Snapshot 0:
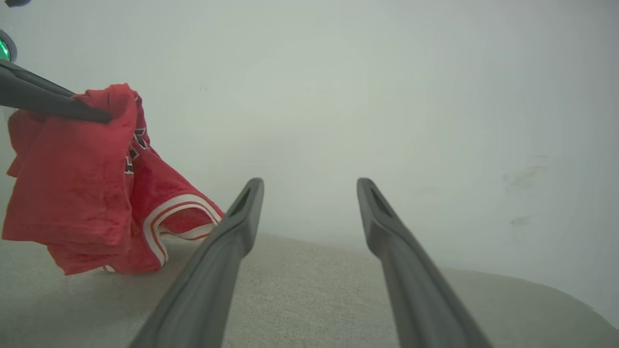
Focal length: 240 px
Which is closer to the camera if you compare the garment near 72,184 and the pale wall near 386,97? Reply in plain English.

Checking the garment near 72,184 against the pale wall near 386,97, the one with less depth is the garment.

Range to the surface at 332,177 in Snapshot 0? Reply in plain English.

Seen from the camera, the surface at 332,177 in Snapshot 0 lies at a depth of 22 inches.

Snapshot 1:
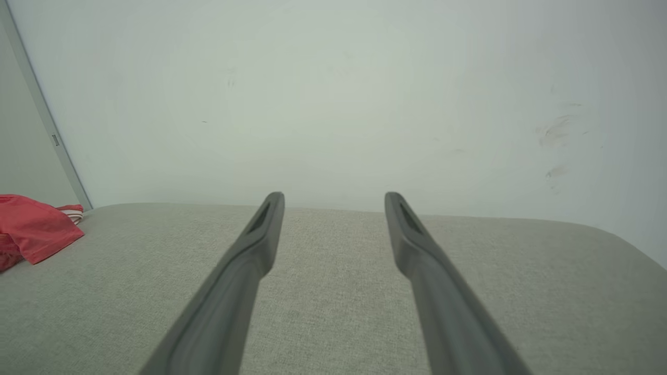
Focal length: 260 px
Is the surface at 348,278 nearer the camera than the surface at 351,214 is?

Yes.

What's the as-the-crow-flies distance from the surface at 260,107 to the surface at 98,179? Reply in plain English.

Between the surface at 260,107 and the surface at 98,179, the distance is 28 inches.

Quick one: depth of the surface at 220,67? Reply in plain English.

The picture puts the surface at 220,67 at a depth of 25 inches.

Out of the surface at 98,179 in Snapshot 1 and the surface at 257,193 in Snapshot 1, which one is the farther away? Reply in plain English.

Between the surface at 98,179 in Snapshot 1 and the surface at 257,193 in Snapshot 1, the object deeper in the scene is the surface at 98,179 in Snapshot 1.

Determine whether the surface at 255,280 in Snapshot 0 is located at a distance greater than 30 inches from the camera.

No.

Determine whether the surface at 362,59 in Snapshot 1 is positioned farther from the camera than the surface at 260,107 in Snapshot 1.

No.

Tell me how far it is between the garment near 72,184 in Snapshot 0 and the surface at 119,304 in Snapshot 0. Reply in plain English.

The surface at 119,304 in Snapshot 0 lies at a distance from the garment near 72,184 in Snapshot 0 of about 6 inches.

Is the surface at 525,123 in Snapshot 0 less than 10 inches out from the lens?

No.

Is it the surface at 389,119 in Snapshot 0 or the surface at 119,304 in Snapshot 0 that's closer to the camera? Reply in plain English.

Of the surface at 389,119 in Snapshot 0 and the surface at 119,304 in Snapshot 0, the shallower in depth is the surface at 119,304 in Snapshot 0.

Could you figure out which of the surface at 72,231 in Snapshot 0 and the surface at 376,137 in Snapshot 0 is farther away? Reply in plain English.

Between the surface at 72,231 in Snapshot 0 and the surface at 376,137 in Snapshot 0, the greater distance from the camera belongs to the surface at 376,137 in Snapshot 0.

